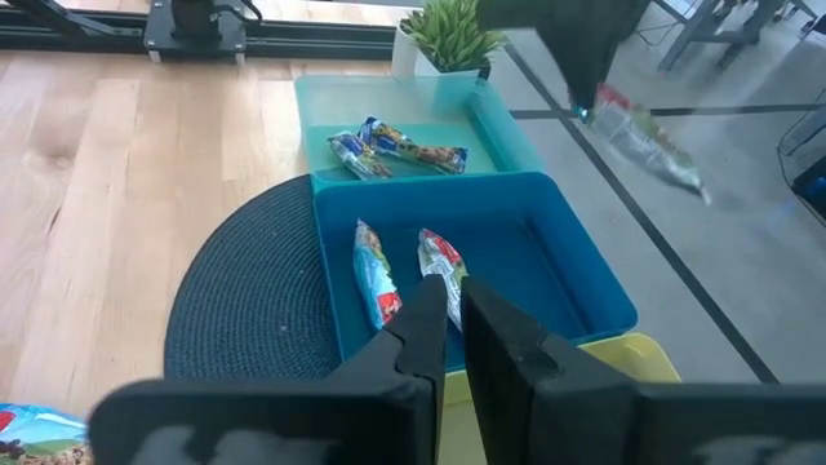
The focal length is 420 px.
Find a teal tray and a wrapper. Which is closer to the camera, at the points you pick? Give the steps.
Teal tray: pixel (445, 110), depth ≈ 60.8 cm
Wrapper: pixel (382, 137), depth ≈ 52.1 cm
Depths: 52.1 < 60.8
Closer to the camera: wrapper
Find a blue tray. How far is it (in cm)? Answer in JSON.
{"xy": [500, 215], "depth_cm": 49.5}
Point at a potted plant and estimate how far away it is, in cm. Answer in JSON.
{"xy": [443, 45], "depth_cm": 54.1}
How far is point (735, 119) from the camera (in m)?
2.968
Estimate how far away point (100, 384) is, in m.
0.313
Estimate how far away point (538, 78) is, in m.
2.818
